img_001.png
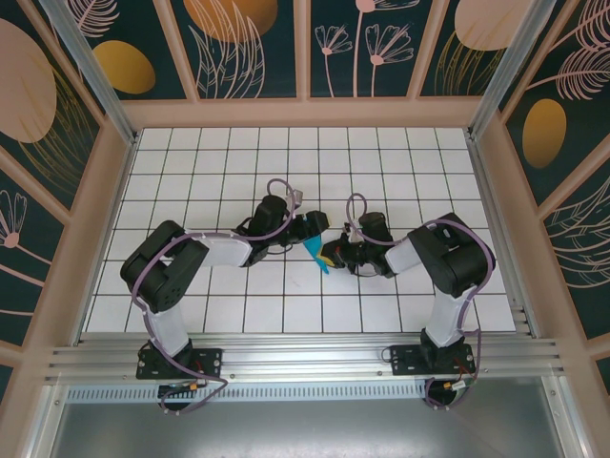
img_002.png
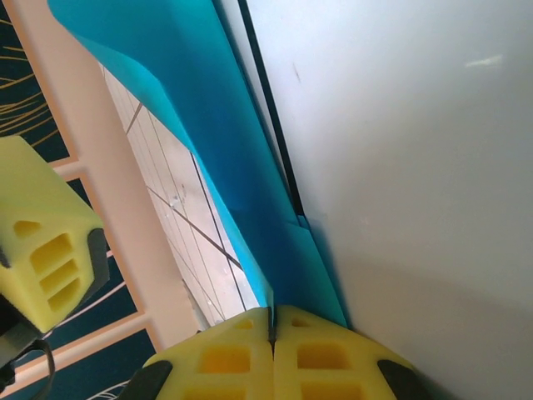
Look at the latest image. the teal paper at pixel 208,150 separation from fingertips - 52 mm
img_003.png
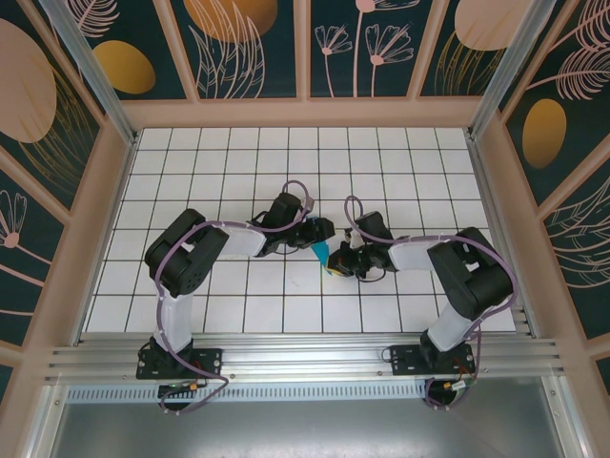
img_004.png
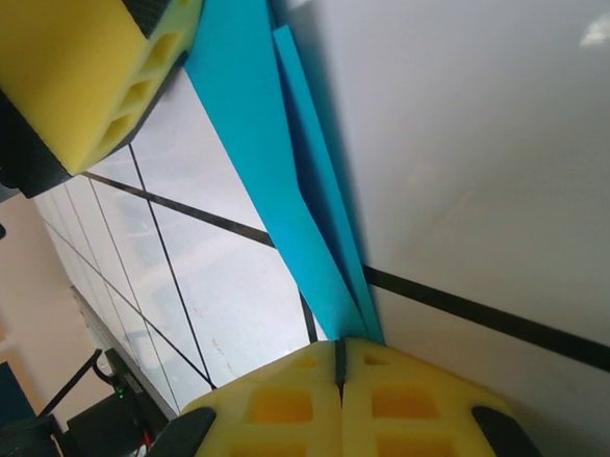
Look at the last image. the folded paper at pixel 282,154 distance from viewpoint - 83 mm
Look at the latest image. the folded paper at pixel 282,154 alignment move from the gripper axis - 12 mm to the left; 46 mm up
